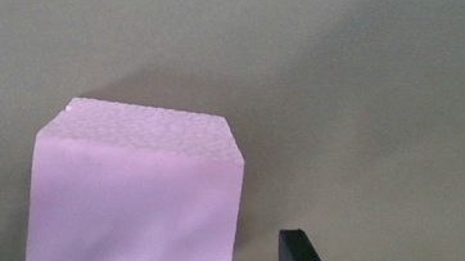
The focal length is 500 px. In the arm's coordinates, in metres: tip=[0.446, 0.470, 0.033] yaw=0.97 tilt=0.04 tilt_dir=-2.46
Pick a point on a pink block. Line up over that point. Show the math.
Pink block: at (136, 184)
Spot straight below the gripper: (134, 238)
Offset right in the image ≈ 0.004 m
Offset up in the image ≈ 0.027 m
Image right, in the arm's axes = (cos(yaw), sin(yaw)) = (cos(0.97), sin(0.97)) = (0.565, 0.825)
Image up, in the arm's axes = (-sin(yaw), cos(yaw)) = (-0.825, 0.565)
Move = offset right × image right + offset up × image up = 0.004 × (0.565, 0.825) + 0.027 × (-0.825, 0.565) = (-0.020, 0.019) m
New position = tip + move = (0.446, 0.470) + (-0.020, 0.019) = (0.426, 0.489) m
Length of the move = √((-0.020)² + 0.019²) = 0.028 m
Lined up to begin with (within 0.02 m)? 0.028 ≥ 0.02, so no
